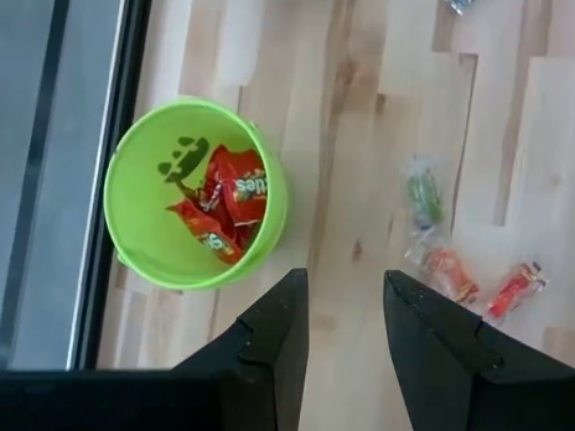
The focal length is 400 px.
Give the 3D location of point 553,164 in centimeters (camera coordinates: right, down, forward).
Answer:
(23.2, -4.5, 33.5)

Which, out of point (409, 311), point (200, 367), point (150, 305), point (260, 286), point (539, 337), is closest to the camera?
point (200, 367)

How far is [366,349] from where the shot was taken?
1.244ft

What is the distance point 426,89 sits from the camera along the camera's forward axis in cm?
37.0

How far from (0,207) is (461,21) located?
1.843 meters

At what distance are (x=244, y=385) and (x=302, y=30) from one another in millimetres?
422

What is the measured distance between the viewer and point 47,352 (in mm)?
1557

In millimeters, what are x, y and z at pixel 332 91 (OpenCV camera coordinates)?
(46, -124, 398)

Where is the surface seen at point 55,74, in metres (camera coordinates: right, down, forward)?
(-0.897, -0.545, 1.596)

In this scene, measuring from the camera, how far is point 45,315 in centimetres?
156.7

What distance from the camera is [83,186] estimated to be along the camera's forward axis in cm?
153.1

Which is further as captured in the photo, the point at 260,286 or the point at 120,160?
the point at 260,286

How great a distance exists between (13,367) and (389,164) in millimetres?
1810

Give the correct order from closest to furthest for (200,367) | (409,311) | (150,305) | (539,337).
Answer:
(200,367)
(409,311)
(539,337)
(150,305)

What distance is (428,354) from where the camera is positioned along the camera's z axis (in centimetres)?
7.4

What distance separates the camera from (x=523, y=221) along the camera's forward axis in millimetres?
341

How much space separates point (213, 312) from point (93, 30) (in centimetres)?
152.1

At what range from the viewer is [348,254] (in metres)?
0.387

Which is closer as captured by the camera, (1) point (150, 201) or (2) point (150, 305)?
(1) point (150, 201)

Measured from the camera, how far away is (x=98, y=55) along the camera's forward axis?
1.533 metres

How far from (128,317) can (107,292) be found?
3.9 centimetres

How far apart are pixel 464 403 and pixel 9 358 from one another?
1.982 meters
